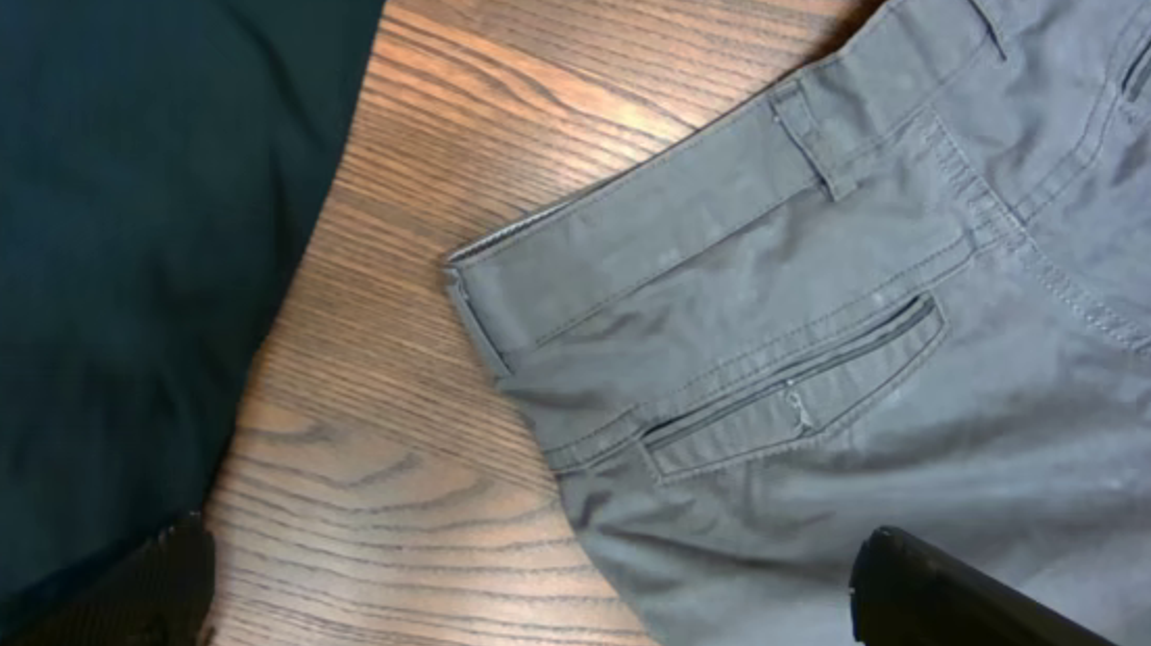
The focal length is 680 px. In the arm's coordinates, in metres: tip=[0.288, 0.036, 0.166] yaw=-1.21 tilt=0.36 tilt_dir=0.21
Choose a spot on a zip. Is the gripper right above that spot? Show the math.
Zip: at (922, 301)
Where the gripper would land: (510, 353)
Error right in the image: about 0.169 m
Error up in the image: about 0.023 m
Image right, in the arm's axes = (cos(yaw), sin(yaw)) = (cos(-1.21), sin(-1.21)) = (0.353, -0.936)
Image up, in the arm's axes = (-sin(yaw), cos(yaw)) = (0.936, 0.353)
Move = error right * image right + error up * image up = 0.169 * (0.353, -0.936) + 0.023 * (0.936, 0.353) = (0.081, -0.150) m
New position = tip + move = (0.288, 0.036) + (0.081, -0.150) = (0.369, -0.114) m
Length of the move = sqrt(0.081^2 + (-0.150)^2) = 0.170 m
Lined up (within 0.02 m)? 0.170 >= 0.02, so no
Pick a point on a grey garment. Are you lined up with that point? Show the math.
Grey garment: at (843, 330)
Where the gripper would land: (510, 353)
Error right in the image: about 0.136 m
Error up in the image: about 0.010 m
Image right, in the arm's axes = (cos(yaw), sin(yaw)) = (cos(-1.21), sin(-1.21)) = (0.353, -0.936)
Image up, in the arm's axes = (-sin(yaw), cos(yaw)) = (0.936, 0.353)
Move = error right * image right + error up * image up = 0.136 * (0.353, -0.936) + 0.010 * (0.936, 0.353) = (0.057, -0.124) m
New position = tip + move = (0.288, 0.036) + (0.057, -0.124) = (0.345, -0.088) m
Length of the move = sqrt(0.057^2 + (-0.124)^2) = 0.136 m
Lined up (within 0.02 m)? 0.136 >= 0.02, so no
